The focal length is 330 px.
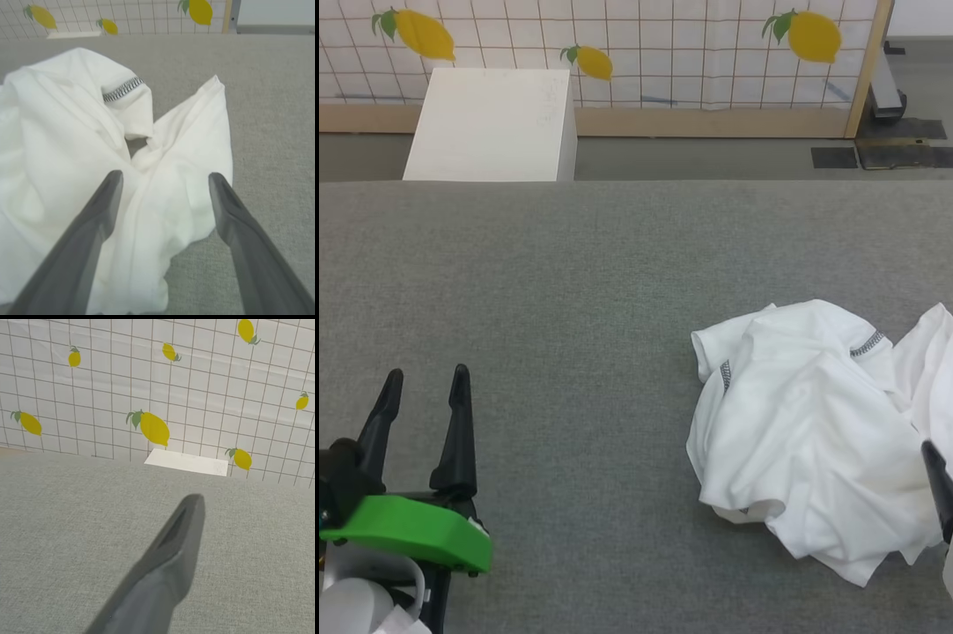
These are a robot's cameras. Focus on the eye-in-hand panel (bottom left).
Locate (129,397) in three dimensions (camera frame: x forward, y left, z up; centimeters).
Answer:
(89.4, 6.9, 20.4)

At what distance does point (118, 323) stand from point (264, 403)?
392mm

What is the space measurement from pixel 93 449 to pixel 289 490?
68.4cm

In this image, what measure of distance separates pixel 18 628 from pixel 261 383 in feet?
2.409

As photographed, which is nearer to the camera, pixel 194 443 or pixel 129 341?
pixel 129 341

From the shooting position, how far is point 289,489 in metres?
0.408

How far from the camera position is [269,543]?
29.4 centimetres

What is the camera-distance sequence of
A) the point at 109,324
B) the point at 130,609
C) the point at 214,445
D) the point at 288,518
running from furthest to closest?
the point at 214,445, the point at 109,324, the point at 288,518, the point at 130,609

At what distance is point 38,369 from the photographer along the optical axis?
914 millimetres

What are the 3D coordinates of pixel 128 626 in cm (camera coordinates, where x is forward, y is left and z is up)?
(6.9, 0.6, -3.0)

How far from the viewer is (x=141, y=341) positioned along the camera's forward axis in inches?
32.17

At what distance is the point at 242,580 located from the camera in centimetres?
25.5

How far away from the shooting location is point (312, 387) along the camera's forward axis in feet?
2.493

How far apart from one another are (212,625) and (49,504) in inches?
8.09

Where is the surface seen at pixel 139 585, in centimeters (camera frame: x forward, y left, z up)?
(7.7, 0.4, -2.5)

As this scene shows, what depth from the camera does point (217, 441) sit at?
35.17 inches

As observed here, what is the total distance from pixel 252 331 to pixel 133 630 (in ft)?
2.630

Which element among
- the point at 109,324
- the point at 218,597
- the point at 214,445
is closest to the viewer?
the point at 218,597

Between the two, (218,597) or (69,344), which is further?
(69,344)

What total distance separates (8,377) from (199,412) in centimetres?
48.0

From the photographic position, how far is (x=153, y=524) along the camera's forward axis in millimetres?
320

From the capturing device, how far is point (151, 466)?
438 millimetres

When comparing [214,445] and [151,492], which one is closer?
[151,492]
